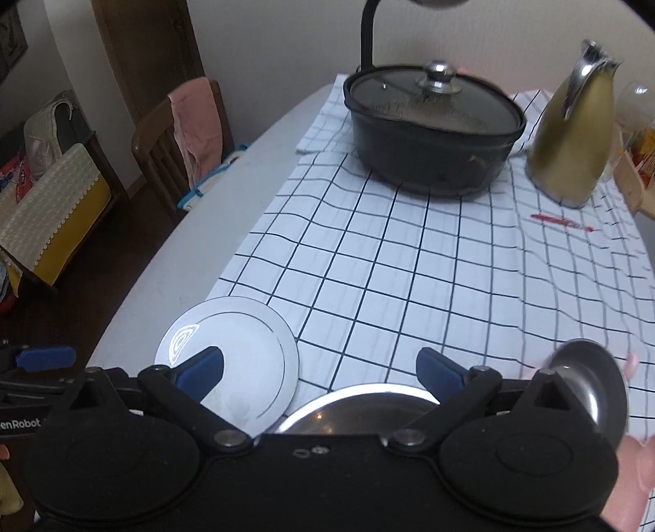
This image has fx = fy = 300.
point [544, 105] vs point [102, 64] nearer: point [544, 105]
the red pen near [561, 222] observed depth: 15 inches
the checked cloth near [430, 266] observed depth: 14 inches
the black lidded pot near [430, 127] depth (from camera): 12 inches
est. distance the red pen near [561, 222] to the checked cloth near [430, 266]: 11 inches
distance to the pink towel near [193, 123] minus distance to point [220, 406]: 22 inches
farther one between point [385, 307] and point [242, 395]: point [385, 307]
